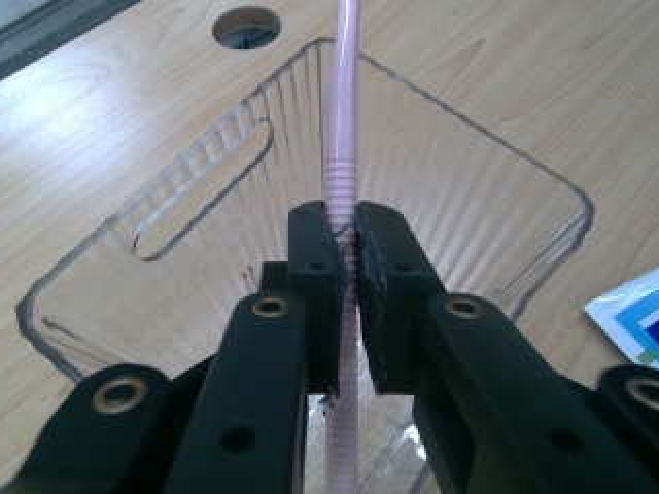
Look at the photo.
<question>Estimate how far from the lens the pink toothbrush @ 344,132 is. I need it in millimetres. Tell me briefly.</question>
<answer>Its depth is about 114 mm.</answer>
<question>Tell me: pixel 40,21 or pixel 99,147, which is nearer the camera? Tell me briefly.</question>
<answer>It's pixel 99,147.</answer>
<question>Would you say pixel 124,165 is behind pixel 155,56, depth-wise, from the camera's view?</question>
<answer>No</answer>
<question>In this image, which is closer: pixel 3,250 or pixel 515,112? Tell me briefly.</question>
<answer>The closer one is pixel 3,250.</answer>
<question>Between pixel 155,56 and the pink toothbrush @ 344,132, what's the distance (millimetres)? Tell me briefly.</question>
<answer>246 mm</answer>
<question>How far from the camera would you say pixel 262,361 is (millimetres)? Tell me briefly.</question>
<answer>Estimated at 65 mm.</answer>
